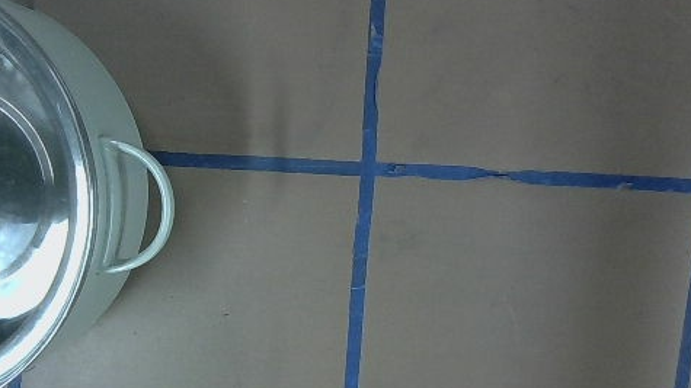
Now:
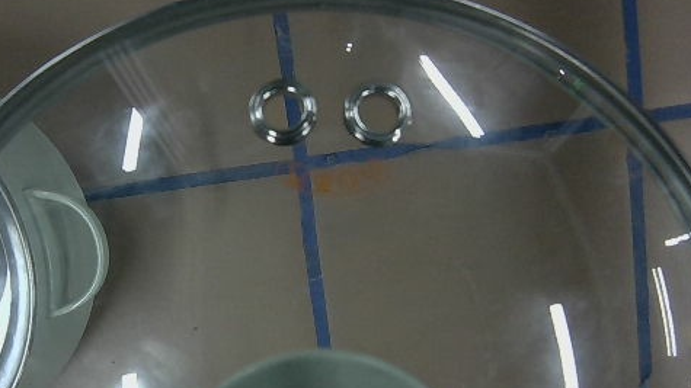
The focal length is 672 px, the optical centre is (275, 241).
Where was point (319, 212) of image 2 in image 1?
[376, 221]
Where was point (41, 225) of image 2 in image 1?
[110, 176]
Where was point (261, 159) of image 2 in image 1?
[329, 155]
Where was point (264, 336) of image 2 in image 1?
[294, 336]
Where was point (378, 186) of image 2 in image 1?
[441, 206]
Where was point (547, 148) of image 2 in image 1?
[617, 201]
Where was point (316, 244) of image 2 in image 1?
[366, 253]
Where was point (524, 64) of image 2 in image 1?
moved
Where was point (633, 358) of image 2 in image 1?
out of view
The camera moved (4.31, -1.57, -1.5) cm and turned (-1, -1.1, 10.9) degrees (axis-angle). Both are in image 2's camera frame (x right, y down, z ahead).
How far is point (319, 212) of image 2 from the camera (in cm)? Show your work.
Match in image 1: (376, 221)
Lens distortion: small
With the camera's turn undone = (376, 221) rotated by (1, 1.1, -10.9) degrees = (383, 189)
Disparity in x = 383 - 319 = 64 px
Pixels from centre = 383 - 275 = 108 px
Depth = (focal length * move right - pixels from centre * move ahead) / disparity = (672 * 4.31 - 108 * (-1.5)) / 64 = (2896.32 - (-162)) / 64 = 3058.32 / 64 = 47.8 cm
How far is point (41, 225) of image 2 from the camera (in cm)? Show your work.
Match in image 1: (110, 176)
Lens distortion: small
With the camera's turn undone = (110, 176) rotated by (1, 1.1, -10.9) degrees = (113, 196)
Disparity in x = 113 - 41 = 72 px
Pixels from centre = 113 - 275 = -162 px
Depth = (focal length * move right - pixels from centre * move ahead) / disparity = (672 * 4.31 - (-162) * (-1.5)) / 72 = (2896.32 - 243) / 72 = 2653.32 / 72 = 36.9 cm
